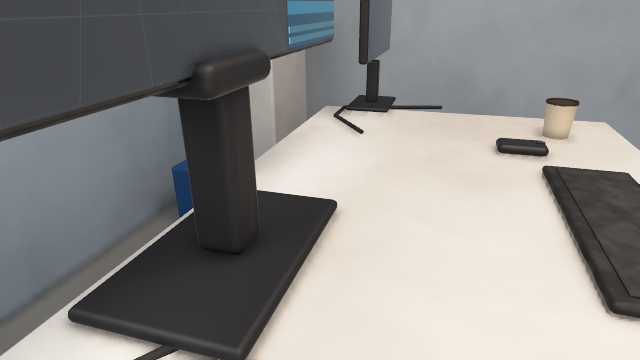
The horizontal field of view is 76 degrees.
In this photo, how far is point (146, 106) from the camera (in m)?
2.261

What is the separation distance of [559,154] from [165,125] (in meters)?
2.034

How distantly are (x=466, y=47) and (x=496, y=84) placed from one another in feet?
1.133

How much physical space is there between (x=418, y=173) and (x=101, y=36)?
86.0cm

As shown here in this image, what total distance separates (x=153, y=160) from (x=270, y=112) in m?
0.737

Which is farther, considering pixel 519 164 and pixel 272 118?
pixel 272 118

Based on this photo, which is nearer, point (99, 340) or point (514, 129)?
point (99, 340)

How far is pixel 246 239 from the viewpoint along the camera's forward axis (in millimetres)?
700

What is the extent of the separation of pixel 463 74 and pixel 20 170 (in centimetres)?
273.5

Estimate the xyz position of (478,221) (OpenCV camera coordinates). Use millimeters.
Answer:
(328, 86, 855)

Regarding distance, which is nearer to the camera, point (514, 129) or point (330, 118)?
point (514, 129)

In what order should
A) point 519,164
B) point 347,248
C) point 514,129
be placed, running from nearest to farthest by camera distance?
point 347,248
point 519,164
point 514,129

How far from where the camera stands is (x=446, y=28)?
2948 mm

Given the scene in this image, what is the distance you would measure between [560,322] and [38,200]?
188.3cm

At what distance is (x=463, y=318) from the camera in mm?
593

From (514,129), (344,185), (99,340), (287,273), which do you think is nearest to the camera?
(99,340)

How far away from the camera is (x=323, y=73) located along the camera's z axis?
3.339 m

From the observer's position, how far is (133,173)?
7.289ft

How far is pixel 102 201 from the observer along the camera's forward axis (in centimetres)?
203.7

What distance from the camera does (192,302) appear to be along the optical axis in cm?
59.3

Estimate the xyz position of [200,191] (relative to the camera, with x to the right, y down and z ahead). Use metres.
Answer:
(-0.191, 0.018, 0.662)

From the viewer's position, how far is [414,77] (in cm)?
314.0

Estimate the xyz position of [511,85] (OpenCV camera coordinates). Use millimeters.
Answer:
(1372, -677, 2961)
